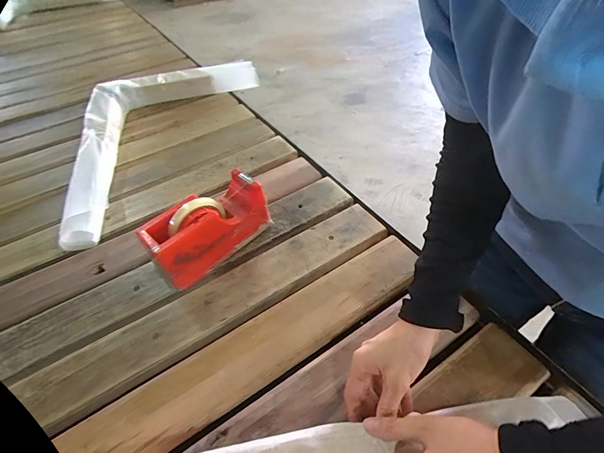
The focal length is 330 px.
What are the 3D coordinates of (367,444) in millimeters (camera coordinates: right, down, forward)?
(65, 219, 333)

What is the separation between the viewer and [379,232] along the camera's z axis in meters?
0.612

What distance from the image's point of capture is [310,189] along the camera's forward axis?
0.693m

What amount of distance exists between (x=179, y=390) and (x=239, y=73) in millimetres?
911

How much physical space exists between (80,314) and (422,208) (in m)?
1.486

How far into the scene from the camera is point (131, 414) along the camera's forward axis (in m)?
0.423

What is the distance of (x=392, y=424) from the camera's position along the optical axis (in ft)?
1.064

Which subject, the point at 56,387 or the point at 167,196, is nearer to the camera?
the point at 56,387

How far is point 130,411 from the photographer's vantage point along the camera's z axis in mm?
426

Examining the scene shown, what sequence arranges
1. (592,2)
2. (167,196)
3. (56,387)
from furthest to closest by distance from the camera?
(167,196) → (56,387) → (592,2)

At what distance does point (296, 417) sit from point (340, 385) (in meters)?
0.067

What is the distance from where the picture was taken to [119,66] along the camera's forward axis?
1.137 metres

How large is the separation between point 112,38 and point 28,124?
500mm

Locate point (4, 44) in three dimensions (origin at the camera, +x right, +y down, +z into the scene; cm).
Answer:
(-119.4, -73.2, 133.5)

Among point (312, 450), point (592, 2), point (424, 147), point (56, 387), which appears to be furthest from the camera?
point (424, 147)

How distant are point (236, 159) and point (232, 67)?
41.7cm

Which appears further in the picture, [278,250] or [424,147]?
[424,147]

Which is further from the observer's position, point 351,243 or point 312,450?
point 351,243

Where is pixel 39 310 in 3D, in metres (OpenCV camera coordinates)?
(-0.421, 0.135, 0.533)

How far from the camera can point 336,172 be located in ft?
6.217

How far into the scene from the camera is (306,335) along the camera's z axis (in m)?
0.482

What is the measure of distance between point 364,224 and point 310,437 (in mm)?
377

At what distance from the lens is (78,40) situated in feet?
4.084
